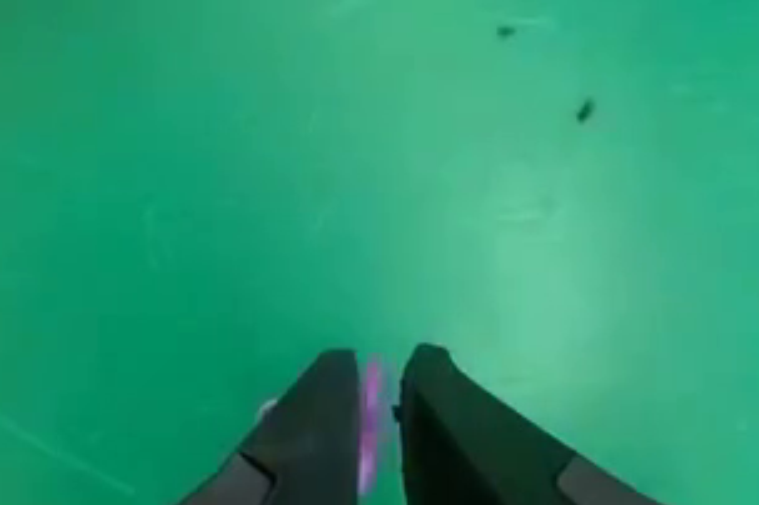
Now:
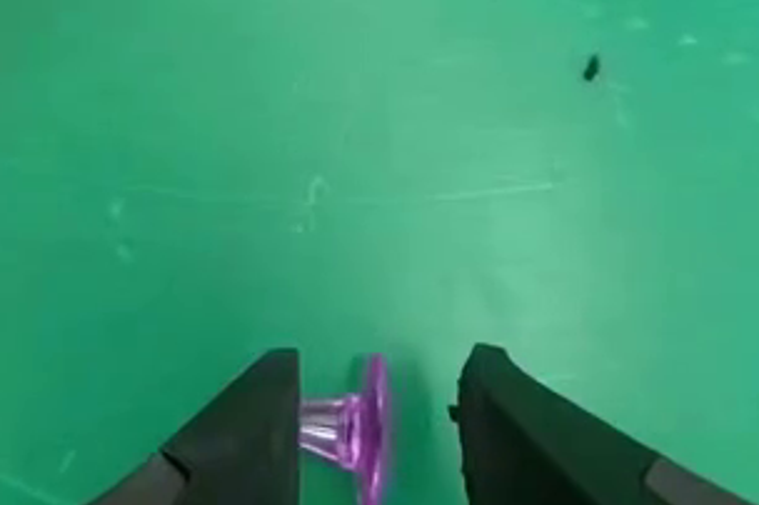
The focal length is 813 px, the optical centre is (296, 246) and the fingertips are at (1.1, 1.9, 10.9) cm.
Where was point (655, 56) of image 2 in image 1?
[646, 102]
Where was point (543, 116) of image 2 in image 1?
[539, 151]
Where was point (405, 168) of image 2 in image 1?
[412, 192]
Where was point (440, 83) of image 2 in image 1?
[449, 118]
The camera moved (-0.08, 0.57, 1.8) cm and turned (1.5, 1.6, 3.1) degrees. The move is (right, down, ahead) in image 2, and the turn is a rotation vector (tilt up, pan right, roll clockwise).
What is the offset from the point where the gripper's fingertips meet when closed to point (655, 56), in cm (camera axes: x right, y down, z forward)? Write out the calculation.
Same point in image 1: (646, 102)
Lens distortion: small
Without the rotation = (646, 102) rotated by (-1.5, -1.6, -3.1) degrees = (610, 108)
Disparity in y = 108 - 56 = 52 px
Pixels from centre = 108 - 246 = -138 px
Depth = (focal length · move down - pixels from centre · move ahead) / disparity = (813 · 0.57 - (-138) · 1.8) / 52 = (463.41 - (-248.4)) / 52 = 711.81 / 52 = 13.7 cm
Right of the camera = (x - centre x) · depth / focal length = (655 - 296) · 13.7 / 813 = 6.0 cm
Down from the camera = (y - centre y) · depth / focal length = (56 - 246) · 13.7 / 813 = -3.2 cm
From the fingertips = (right, down, depth) - fingertips = (6.0, -3.2, 13.7) - (1.1, 1.9, 10.9) = (4.9, -5.1, 2.8) cm
Between the fingers? no
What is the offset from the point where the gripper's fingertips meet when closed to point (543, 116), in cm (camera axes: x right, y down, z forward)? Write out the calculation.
Same point in image 1: (539, 151)
Lens distortion: small
Without the rotation = (539, 151) rotated by (-1.5, -1.6, -3.1) degrees = (509, 161)
Disparity in y = 161 - 116 = 45 px
Pixels from centre = 161 - 246 = -85 px
Depth = (focal length · move down - pixels from centre · move ahead) / disparity = (813 · 0.57 - (-85) · 1.8) / 45 = (463.41 - (-153)) / 45 = 616.41 / 45 = 13.7 cm
Right of the camera = (x - centre x) · depth / focal length = (543 - 296) · 13.7 / 813 = 4.2 cm
Down from the camera = (y - centre y) · depth / focal length = (116 - 246) · 13.7 / 813 = -2.2 cm
From the fingertips = (right, down, depth) - fingertips = (4.2, -2.2, 13.7) - (1.1, 1.9, 10.9) = (3.1, -4.1, 2.8) cm
Between the fingers? no
